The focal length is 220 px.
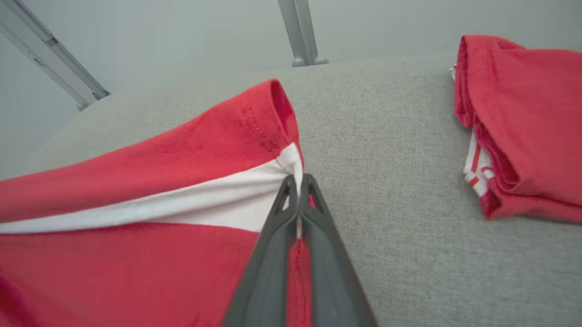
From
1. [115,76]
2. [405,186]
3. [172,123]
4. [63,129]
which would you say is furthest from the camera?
[115,76]

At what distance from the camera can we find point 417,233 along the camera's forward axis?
6.05 inches

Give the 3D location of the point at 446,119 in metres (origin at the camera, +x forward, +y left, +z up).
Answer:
(0.207, -0.146, 0.041)

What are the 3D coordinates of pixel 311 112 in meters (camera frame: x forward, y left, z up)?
(0.263, -0.024, 0.059)

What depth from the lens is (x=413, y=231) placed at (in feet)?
0.51

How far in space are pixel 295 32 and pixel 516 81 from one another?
1.799ft

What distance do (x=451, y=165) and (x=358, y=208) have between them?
8.2 cm

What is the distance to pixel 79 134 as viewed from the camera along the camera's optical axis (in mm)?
427

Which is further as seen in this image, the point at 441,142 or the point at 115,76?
the point at 115,76

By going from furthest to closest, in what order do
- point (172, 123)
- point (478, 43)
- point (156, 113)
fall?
1. point (156, 113)
2. point (172, 123)
3. point (478, 43)

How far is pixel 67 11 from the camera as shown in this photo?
29.61 inches

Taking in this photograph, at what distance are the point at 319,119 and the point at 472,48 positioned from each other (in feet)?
0.50

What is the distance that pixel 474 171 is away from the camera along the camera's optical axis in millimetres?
161

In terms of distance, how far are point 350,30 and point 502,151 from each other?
532mm

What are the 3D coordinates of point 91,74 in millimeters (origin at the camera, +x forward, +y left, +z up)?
(1007, 934, 415)

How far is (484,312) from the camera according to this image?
12.0 centimetres

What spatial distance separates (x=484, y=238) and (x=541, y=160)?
58 millimetres

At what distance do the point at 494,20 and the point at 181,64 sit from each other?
0.91m

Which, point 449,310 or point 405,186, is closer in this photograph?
point 449,310

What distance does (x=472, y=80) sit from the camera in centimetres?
18.8

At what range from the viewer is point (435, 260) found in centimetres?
14.1

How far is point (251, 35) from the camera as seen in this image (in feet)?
2.14

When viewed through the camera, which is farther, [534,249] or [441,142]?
[441,142]
